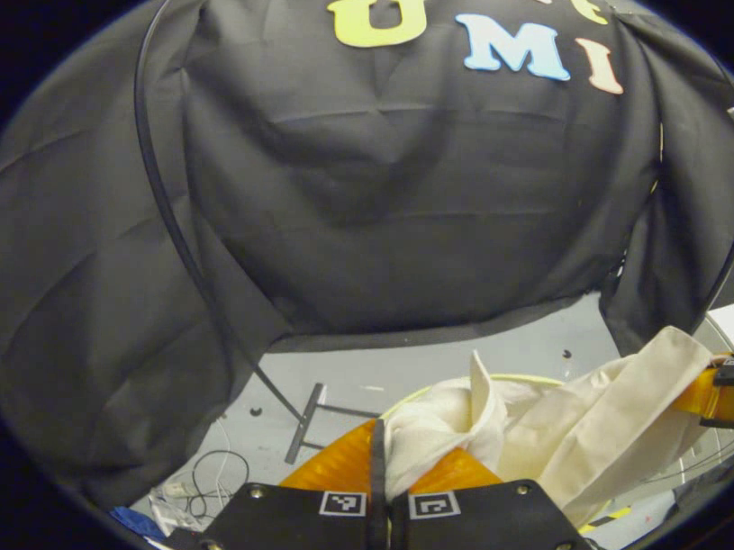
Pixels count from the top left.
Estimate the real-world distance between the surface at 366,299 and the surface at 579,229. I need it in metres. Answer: ~0.755 metres
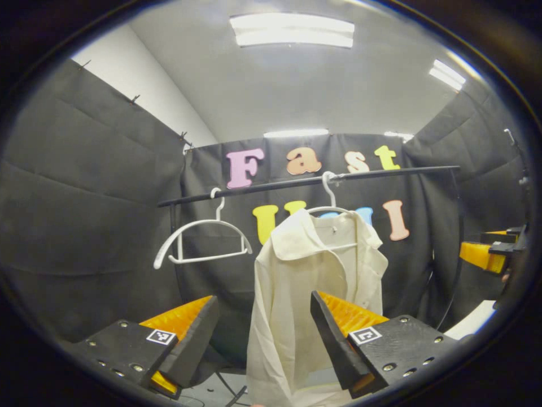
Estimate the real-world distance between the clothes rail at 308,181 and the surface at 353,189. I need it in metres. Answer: ~0.739 metres
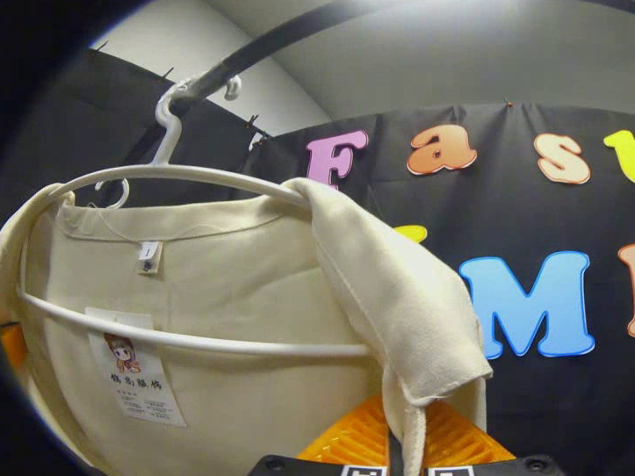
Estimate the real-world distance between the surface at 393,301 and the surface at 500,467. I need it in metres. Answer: ~0.085 metres
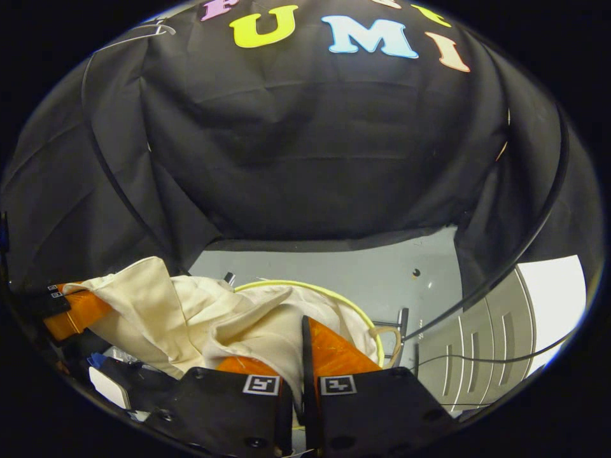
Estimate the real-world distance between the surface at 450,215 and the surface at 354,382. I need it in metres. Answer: ~1.144 metres
